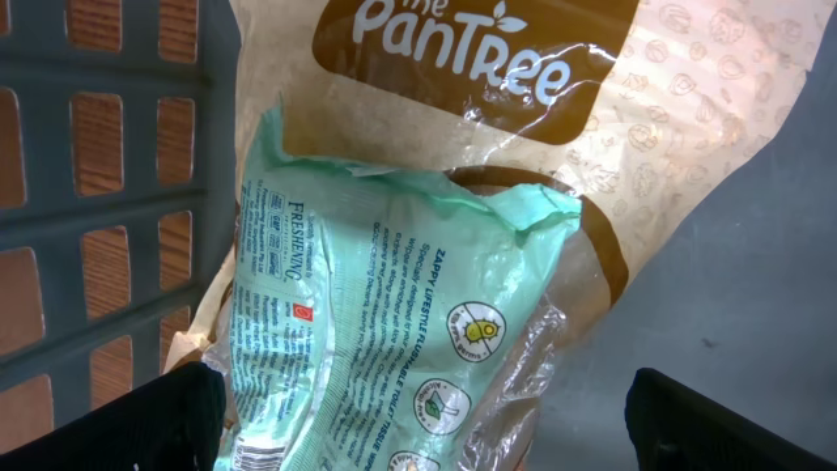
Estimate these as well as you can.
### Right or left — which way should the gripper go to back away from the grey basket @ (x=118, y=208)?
Right.

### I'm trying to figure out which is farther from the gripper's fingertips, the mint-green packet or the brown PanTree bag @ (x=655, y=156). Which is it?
The brown PanTree bag.

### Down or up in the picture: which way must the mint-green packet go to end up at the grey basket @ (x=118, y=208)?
Up.

